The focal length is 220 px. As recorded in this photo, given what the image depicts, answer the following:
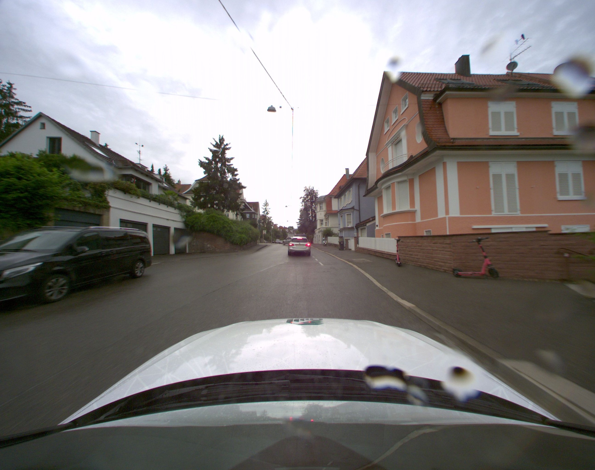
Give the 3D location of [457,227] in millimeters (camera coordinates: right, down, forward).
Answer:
(7509, -321, 10759)

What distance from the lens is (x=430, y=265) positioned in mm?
9162

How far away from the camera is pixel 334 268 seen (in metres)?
10.1

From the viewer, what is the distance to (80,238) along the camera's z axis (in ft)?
25.2

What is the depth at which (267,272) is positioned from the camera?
358 inches

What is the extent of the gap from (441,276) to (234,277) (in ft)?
23.2

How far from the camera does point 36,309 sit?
16.1 ft

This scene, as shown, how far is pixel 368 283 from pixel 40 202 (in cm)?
1336

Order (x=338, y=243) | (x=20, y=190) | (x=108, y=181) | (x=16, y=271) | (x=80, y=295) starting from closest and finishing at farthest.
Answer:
(x=16, y=271)
(x=80, y=295)
(x=20, y=190)
(x=108, y=181)
(x=338, y=243)

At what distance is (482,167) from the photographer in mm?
11033

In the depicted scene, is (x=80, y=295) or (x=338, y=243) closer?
(x=80, y=295)

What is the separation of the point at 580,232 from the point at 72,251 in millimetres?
11407

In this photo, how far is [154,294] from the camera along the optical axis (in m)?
5.93

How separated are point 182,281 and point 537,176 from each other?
666 inches

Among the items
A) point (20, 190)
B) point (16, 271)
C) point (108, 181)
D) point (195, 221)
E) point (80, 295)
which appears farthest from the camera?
point (195, 221)

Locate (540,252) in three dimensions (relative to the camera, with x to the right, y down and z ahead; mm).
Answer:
(6824, 526, 6347)

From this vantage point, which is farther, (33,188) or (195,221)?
(195,221)

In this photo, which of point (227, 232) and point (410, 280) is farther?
point (227, 232)

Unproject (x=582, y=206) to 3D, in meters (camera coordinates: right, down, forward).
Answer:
(13.99, -1.35, 11.10)

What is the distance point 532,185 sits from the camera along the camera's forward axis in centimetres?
1112

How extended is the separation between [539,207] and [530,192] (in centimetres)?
84

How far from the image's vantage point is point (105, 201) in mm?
12813

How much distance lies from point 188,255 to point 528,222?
22166 mm
